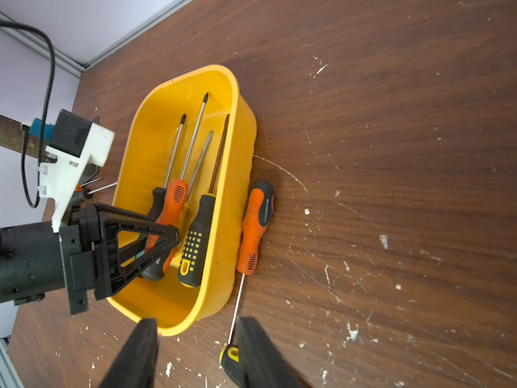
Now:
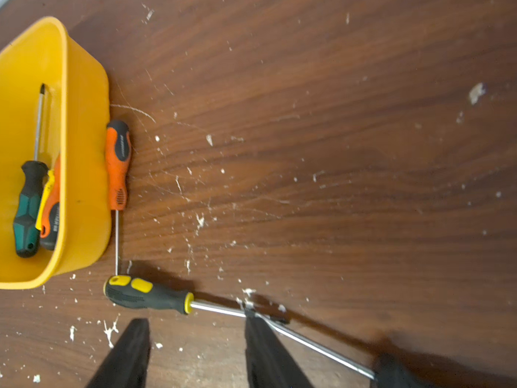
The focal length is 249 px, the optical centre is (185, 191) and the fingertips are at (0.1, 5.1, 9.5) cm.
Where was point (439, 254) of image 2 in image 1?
out of view
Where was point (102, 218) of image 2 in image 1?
[229, 277]
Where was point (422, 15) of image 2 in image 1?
out of view
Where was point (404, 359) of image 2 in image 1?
out of view
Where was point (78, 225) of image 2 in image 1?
[213, 286]
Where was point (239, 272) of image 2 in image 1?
out of view
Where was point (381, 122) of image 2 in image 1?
out of view
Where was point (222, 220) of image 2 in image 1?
[386, 347]
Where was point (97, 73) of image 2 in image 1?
[251, 124]
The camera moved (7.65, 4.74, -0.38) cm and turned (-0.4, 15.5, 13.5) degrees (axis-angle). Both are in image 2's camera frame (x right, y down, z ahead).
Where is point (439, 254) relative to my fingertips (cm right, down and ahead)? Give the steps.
Same point in image 1: out of view, so can't triangulate
Depth by eye ≈ 14.3 cm
Right of the camera ≈ 14.6 cm
Down from the camera ≈ 3.4 cm
From the fingertips = (right, down, depth) − fingertips = (14.6, 3.4, 14.3) − (0.1, 5.1, 9.5) = (14.5, -1.7, 4.8) cm
Would closing now pinch that exact spot? no
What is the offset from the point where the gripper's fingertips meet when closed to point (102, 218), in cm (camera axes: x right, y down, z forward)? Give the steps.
Same point in image 1: (229, 277)
Lens distortion: small
With the camera's turn undone = (229, 277) rotated by (0.4, -15.5, -13.5) degrees = (180, 269)
Shift in x = 180 − 102 = 78 px
Pixels from centre = 180 − 185 = -5 px
Depth = (focal length × move right − pixels from centre × move ahead) ÷ shift = (249 × 7.65 − (-5) × (-0.38)) ÷ 78 = (1904.85 − 1.9) ÷ 78 = 1902.95 ÷ 78 = 24.4 cm
Right of the camera ≈ -8.2 cm
Down from the camera ≈ 2.4 cm
From the fingertips = (right, down, depth) − fingertips = (-8.2, 2.4, 24.4) − (0.1, 5.1, 9.5) = (-8.3, -2.7, 14.9) cm
Would closing now pinch that exact spot? no
